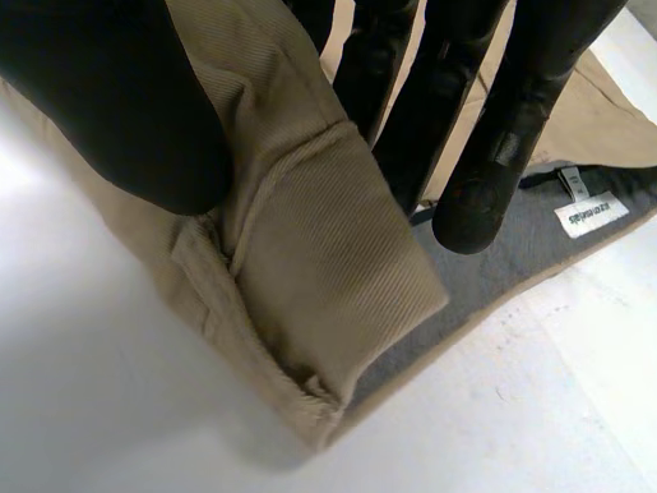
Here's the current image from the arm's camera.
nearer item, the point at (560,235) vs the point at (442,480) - The point at (442,480).
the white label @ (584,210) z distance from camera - 10.4 inches.
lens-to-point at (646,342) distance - 9.6 inches.
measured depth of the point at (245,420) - 5.2 inches.
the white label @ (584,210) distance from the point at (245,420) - 8.4 inches.
